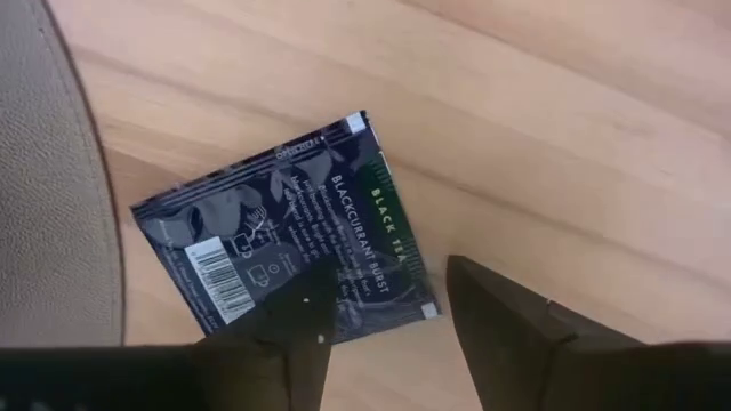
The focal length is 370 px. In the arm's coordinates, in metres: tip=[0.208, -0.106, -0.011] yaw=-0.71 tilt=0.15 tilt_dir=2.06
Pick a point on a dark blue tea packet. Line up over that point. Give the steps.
Dark blue tea packet: at (286, 247)
Where the gripper would land: (398, 267)
Gap right in the image ≈ -0.034 m
Gap up in the image ≈ 0.006 m
Image right, in the arm's axes = (cos(yaw), sin(yaw)) = (cos(-0.71), sin(-0.71)) = (0.758, -0.652)
Image up, in the arm's axes = (-sin(yaw), cos(yaw)) = (0.652, 0.758)
Move = gap right × image right + gap up × image up = -0.034 × (0.758, -0.652) + 0.006 × (0.652, 0.758) = (-0.022, 0.027) m
New position = tip + move = (0.208, -0.106) + (-0.022, 0.027) = (0.186, -0.079) m
Length of the move = √((-0.022)² + 0.027²) = 0.035 m
Already lined up (within 0.02 m)? 0.035 ≥ 0.02, so no
